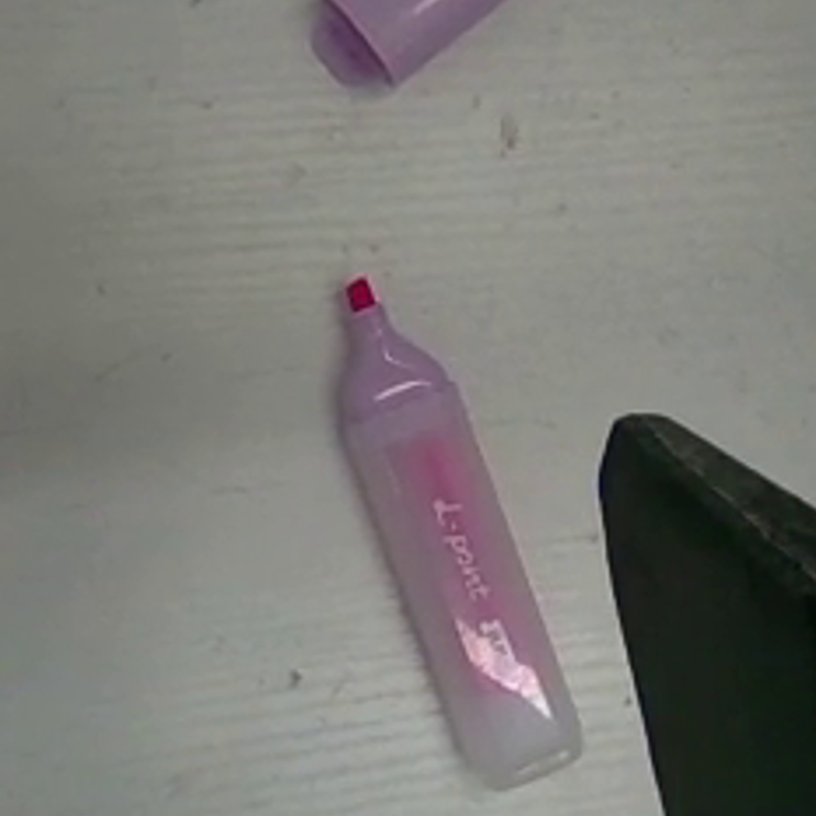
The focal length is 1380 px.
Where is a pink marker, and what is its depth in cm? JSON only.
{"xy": [411, 439], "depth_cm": 26.6}
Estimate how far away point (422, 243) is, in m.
0.280
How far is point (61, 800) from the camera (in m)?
0.270
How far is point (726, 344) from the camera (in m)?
0.286
